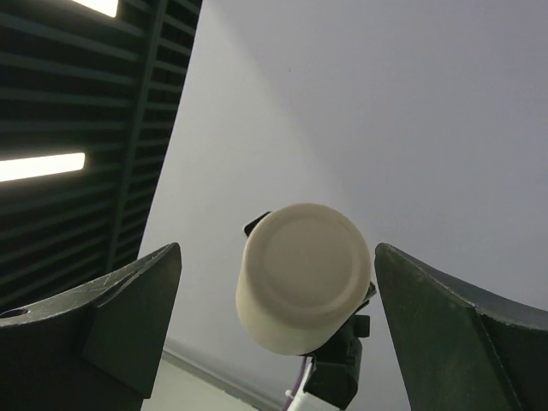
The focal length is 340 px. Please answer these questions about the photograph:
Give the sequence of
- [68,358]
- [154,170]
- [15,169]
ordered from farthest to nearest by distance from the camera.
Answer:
[154,170] → [15,169] → [68,358]

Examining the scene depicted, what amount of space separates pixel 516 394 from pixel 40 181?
87.69 inches

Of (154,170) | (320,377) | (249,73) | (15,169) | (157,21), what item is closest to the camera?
(320,377)

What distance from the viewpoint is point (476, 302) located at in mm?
80

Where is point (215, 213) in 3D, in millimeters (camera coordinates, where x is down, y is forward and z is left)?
(7, 781, 151)

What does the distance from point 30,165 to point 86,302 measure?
2.06 m

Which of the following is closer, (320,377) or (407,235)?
(320,377)

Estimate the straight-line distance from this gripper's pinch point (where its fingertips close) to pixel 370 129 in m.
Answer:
0.56

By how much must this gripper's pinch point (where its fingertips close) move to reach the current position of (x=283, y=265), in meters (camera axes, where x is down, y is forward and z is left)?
(0.008, 0.009, -0.003)

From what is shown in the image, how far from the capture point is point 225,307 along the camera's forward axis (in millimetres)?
834

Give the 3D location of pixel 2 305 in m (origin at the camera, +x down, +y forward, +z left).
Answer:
(0.530, 1.865, 1.561)

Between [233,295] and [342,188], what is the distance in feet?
1.22

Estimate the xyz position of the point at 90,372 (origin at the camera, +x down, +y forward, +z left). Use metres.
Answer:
(0.039, 0.081, 0.046)

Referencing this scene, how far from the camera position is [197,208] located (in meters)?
0.79

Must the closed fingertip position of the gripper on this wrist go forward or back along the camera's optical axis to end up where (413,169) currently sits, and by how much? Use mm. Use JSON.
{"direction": "forward", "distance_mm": 503}

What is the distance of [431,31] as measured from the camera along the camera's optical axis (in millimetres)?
591

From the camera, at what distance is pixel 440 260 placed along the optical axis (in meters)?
0.68

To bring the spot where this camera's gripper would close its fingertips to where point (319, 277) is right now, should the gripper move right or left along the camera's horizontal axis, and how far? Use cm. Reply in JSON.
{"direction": "right", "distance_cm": 2.0}

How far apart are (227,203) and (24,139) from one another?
4.958ft

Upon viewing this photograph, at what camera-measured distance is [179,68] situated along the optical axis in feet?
8.17

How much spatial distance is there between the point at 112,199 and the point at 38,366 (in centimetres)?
257.7

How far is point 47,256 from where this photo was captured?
2.04 meters

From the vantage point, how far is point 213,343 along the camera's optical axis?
0.87 m

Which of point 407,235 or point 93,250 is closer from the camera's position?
point 407,235

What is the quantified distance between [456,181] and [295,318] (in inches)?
23.51

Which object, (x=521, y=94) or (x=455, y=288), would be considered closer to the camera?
(x=455, y=288)

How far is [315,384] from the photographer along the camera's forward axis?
16.01 inches
